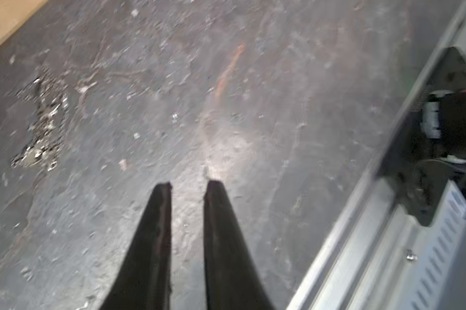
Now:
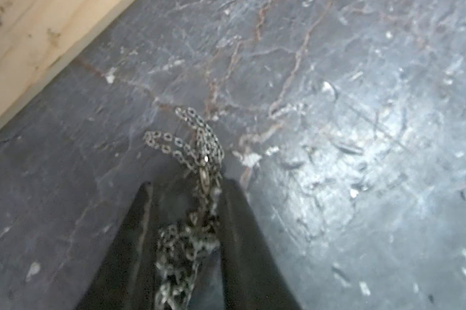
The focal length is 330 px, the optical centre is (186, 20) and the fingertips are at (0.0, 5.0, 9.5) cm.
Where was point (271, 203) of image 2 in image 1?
[94, 107]
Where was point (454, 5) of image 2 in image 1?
[162, 19]
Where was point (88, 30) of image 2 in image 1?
[3, 35]
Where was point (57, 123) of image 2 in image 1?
out of view
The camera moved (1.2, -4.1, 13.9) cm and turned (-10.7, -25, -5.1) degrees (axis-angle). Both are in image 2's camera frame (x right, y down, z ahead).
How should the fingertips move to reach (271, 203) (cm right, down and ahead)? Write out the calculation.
Same point in image 1: (94, 107)
Lens distortion: small
Without the rotation = (94, 107) rotated by (10.7, 25, 5.1) degrees = (237, 40)
Shift in y = 40 − 203 = -163 px
Pixels from centre = 40 − 20 = 20 px
Depth = (focal length × move down − pixels from centre × move ahead) ÷ shift = (330 × (-4.1) − 20 × 13.9) ÷ (-163) = (-1353 − 278) ÷ (-163) = -1631 ÷ (-163) = 10.0 cm
Right of the camera ≈ 2.6 cm
Down from the camera ≈ 5.2 cm
From the fingertips = (right, down, depth) − fingertips = (2.6, 5.2, 10.0) − (0.0, 5.0, 9.5) = (2.6, 0.2, 0.5) cm
Would the fingertips close on that exact spot? maybe
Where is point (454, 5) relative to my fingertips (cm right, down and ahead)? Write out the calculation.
Same point in image 1: (162, 19)
Lens distortion: small
Without the rotation = (162, 19) rotated by (10.7, 25, 5.1) degrees = (316, -42)
Shift in x = 316 − 454 = -138 px
Pixels from centre = 316 − 186 = 130 px
Depth = (focal length × move right − pixels from centre × move ahead) ÷ shift = (330 × 1.2 − 130 × 13.9) ÷ (-138) = (396 − 1807) ÷ (-138) = -1411 ÷ (-138) = 10.2 cm
Right of the camera = (x − centre x) × depth ÷ focal length = (454 − 186) × 10.2 ÷ 330 = 8.3 cm
Down from the camera = (y − centre y) × depth ÷ focal length = (5 − 20) × 10.2 ÷ 330 = -0.5 cm
From the fingertips = (right, down, depth) − fingertips = (8.3, -0.5, 10.2) − (0.0, 5.0, 9.5) = (8.3, -5.5, 0.7) cm
Would the fingertips close on that exact spot? no
